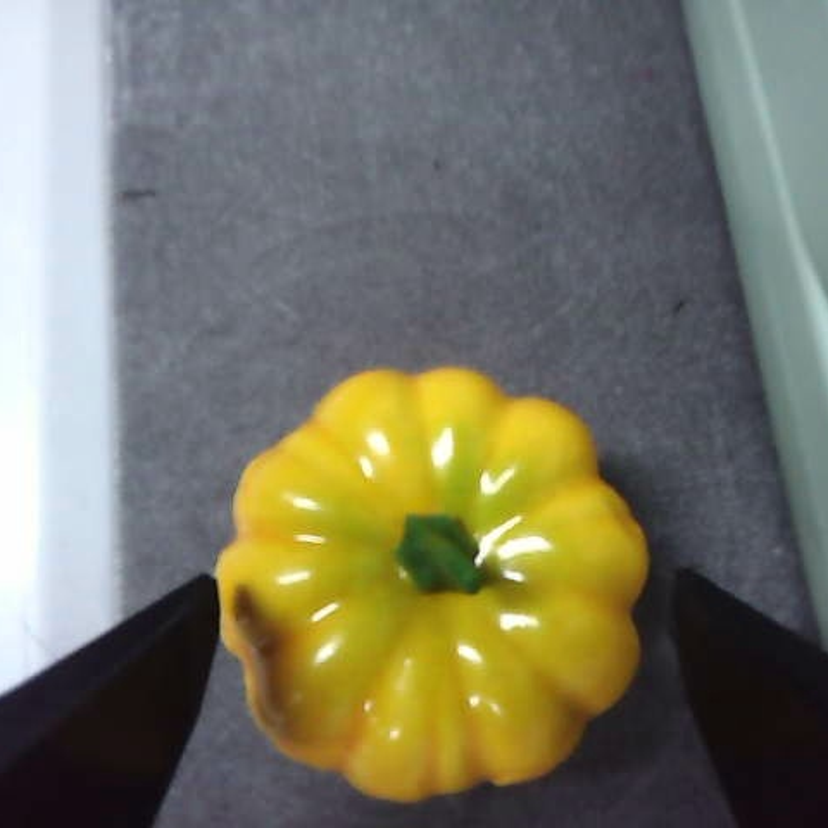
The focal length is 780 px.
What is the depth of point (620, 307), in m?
0.199
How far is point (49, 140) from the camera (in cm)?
20.9
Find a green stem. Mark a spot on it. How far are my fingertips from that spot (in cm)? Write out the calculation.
Where the fingertips would meet: at (451, 598), depth ≈ 12.3 cm
Green stem: at (437, 551), depth ≈ 12.4 cm
Forward = object depth - fingertip depth = 12.4 - 12.3 = 0.1 cm
Right of the fingertips ≈ -0.2 cm
Down from the fingertips ≈ -0.7 cm
Total distance = √(forward² + right² + down²) = √(0.1² + (-0.2)² + (-0.7)²) = 0.7 cm
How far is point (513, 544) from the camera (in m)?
0.132
